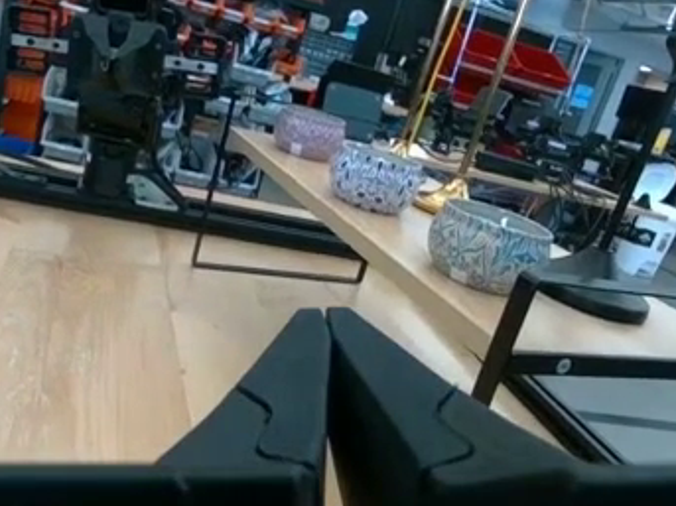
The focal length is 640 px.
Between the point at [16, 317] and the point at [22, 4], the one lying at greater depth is the point at [22, 4].
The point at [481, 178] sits 2.541 meters from the camera.
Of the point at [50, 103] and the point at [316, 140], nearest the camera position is the point at [316, 140].
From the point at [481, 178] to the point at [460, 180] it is 2.105 meters.
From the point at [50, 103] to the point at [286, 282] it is 1.736 meters.
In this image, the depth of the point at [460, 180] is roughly 0.500 meters.
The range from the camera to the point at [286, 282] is 0.676 meters.
